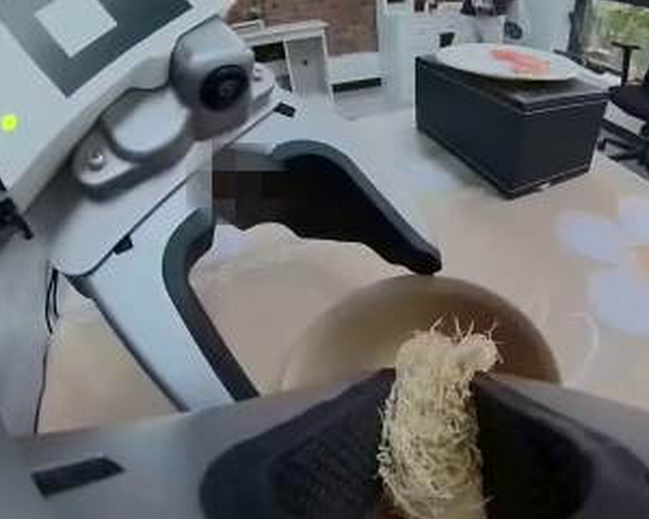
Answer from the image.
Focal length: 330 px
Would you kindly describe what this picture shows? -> A robotic gripper's camera view shows a shaggy, pale fibrous item in the near dark jaws, with a round tan bowl, another gripper and a black box on a table in a bright room.
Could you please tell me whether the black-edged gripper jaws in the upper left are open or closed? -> Open
Depth to the spot at 422,312, please. A rough figure will do. -> 16 centimeters
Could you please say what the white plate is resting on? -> A black box
